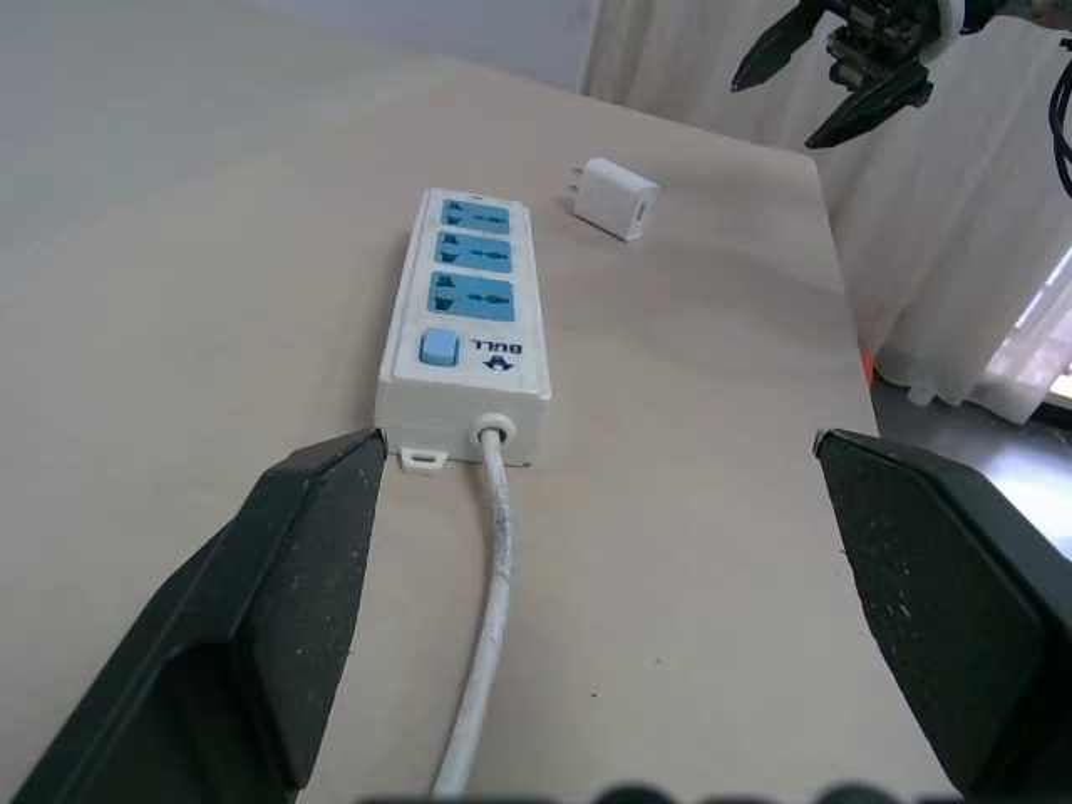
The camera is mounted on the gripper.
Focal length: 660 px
In a depth map coloured red for near and blue for far, would the blue switch be redder than the white charger?
yes
If this image had been mistakenly mirrored left-to-right, on which side of the white charger would the blue switch appear, right or left?
right
Cutting a taut straight cable from the camera to each object, which object, the white charger or the blue switch, gets the shorter cable?
the blue switch
Would a robot be mistaken if it reported that the white charger appears left of the blue switch in the camera image?
yes
